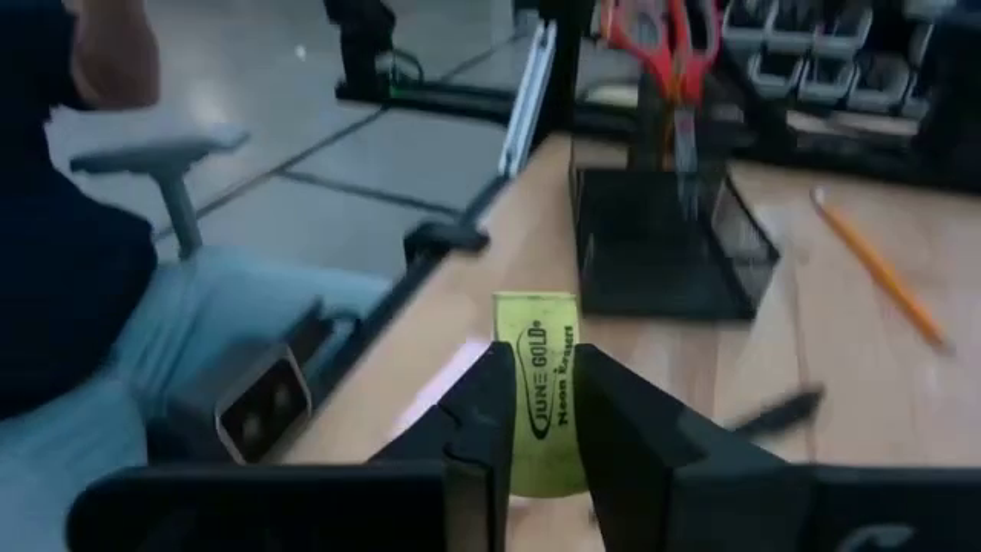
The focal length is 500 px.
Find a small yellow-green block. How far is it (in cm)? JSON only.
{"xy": [535, 345], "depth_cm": 11.0}
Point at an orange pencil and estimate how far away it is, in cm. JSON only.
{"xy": [874, 269], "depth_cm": 33.7}
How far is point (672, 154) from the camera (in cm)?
38.1
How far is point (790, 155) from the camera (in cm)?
45.9
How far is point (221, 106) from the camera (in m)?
2.841
